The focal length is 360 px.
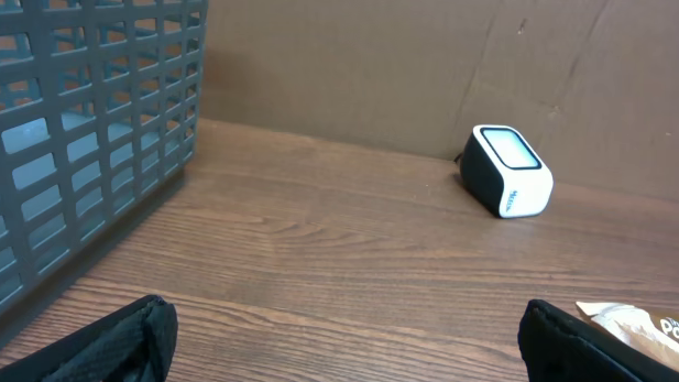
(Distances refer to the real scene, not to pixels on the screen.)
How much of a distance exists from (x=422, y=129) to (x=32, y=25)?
52.4cm

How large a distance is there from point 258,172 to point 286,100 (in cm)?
17.6

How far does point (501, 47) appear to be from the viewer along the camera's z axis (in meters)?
0.535

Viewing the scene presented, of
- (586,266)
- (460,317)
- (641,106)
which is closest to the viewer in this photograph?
(460,317)

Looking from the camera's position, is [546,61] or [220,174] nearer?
[220,174]

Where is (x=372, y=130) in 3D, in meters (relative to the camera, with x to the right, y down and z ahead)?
(0.057, -0.105, 0.620)

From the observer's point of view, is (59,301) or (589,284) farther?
(589,284)

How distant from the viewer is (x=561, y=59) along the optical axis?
53.4 centimetres

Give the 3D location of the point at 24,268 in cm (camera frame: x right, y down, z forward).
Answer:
(-19.5, 4.8, 22.0)

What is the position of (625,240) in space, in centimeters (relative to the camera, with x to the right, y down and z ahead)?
(39.4, 6.8, 48.7)

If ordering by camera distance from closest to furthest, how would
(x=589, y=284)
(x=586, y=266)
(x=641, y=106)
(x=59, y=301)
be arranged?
1. (x=59, y=301)
2. (x=589, y=284)
3. (x=586, y=266)
4. (x=641, y=106)

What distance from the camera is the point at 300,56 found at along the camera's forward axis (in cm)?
57.1

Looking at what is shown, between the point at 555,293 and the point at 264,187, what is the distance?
351 mm

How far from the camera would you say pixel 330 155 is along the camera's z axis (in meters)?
0.570

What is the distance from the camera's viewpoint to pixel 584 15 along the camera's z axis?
503 millimetres

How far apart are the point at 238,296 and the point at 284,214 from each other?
130mm

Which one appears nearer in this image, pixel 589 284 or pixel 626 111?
pixel 589 284

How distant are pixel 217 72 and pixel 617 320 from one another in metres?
0.618

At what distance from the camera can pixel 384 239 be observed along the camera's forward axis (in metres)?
0.404

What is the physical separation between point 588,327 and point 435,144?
0.568 meters

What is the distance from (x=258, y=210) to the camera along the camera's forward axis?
0.414 meters

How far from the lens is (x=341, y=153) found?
0.580m

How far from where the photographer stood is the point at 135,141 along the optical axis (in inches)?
11.47
